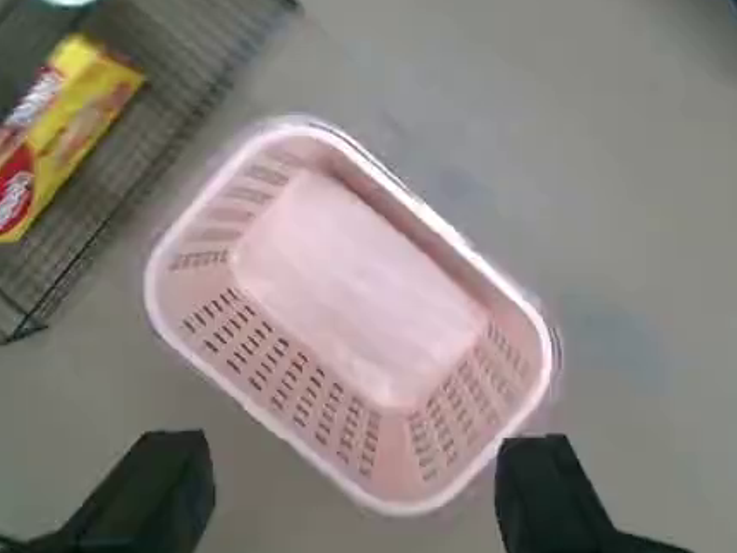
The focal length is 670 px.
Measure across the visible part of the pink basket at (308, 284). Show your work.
Physical size: about 19.8 cm
Edge pixels: (262, 424), (437, 217)
Size in the image = sqrt((437 - 262)^2 + (424 - 217)^2) = 271 px
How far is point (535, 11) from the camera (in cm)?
63.4
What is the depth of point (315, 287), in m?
0.640
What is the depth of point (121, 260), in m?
0.638
